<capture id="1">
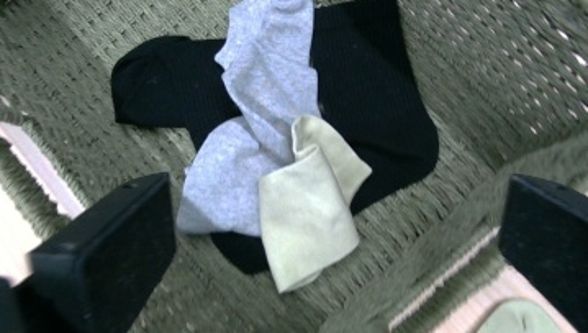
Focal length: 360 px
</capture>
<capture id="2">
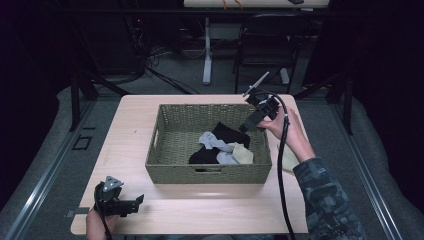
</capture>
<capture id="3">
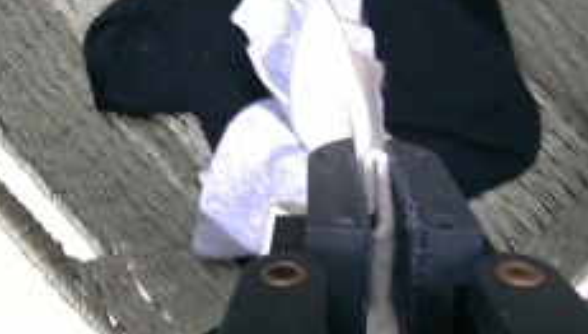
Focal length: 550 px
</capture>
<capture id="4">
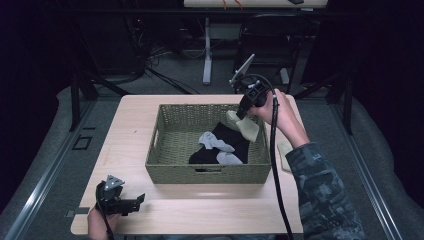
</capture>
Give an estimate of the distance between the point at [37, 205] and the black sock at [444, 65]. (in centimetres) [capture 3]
21.6 centimetres.
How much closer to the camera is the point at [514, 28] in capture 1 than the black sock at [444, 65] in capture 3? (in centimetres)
10.1 centimetres.
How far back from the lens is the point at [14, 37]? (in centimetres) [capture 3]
33.2 centimetres.
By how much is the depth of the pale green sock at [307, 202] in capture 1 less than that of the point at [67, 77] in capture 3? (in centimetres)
9.5 centimetres.
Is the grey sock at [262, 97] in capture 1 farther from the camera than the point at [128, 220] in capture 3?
No.
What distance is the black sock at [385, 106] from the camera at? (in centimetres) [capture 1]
26.2 centimetres.
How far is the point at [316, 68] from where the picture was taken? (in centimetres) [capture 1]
27.1 centimetres.
